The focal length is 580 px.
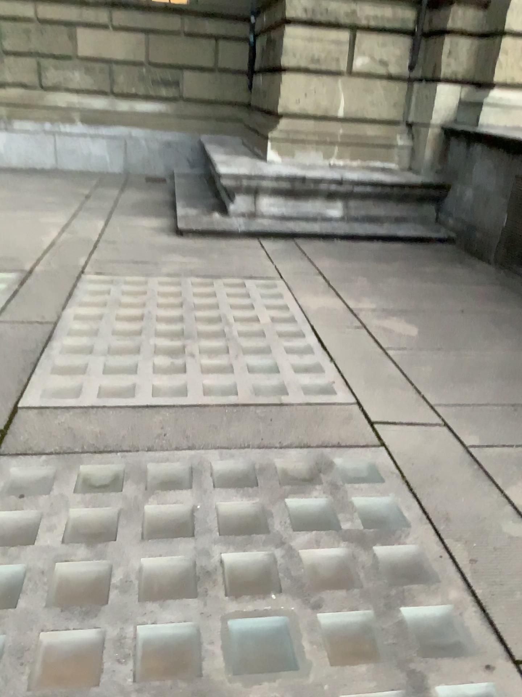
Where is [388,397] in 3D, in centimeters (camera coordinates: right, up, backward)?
(70, -31, -314)

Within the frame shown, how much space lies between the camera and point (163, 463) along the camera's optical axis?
244 cm

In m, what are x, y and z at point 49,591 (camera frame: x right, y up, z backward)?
(-0.66, -0.78, -1.79)

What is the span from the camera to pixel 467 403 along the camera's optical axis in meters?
3.15

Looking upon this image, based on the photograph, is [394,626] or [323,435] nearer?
[394,626]

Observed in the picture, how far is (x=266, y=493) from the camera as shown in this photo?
2.32 m

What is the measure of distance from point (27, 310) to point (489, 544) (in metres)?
3.23

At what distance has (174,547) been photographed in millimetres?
2004

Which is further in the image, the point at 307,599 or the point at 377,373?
the point at 377,373

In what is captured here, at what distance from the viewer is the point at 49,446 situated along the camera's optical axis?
2.49m

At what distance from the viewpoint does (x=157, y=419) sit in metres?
2.76

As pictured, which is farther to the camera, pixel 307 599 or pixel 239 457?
pixel 239 457

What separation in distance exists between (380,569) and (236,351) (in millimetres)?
1851

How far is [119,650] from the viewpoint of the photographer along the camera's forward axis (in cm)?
161

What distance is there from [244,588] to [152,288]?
9.95 feet

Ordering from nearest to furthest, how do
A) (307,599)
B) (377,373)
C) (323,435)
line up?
1. (307,599)
2. (323,435)
3. (377,373)

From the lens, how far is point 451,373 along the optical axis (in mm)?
3510

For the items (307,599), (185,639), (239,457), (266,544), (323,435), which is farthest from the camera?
(323,435)

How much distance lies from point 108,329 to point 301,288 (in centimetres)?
172

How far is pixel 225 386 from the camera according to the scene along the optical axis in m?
3.13

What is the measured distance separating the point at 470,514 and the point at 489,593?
40cm

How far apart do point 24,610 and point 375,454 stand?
5.08 feet

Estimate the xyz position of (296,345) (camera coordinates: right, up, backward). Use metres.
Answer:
(0.24, -0.03, -3.72)
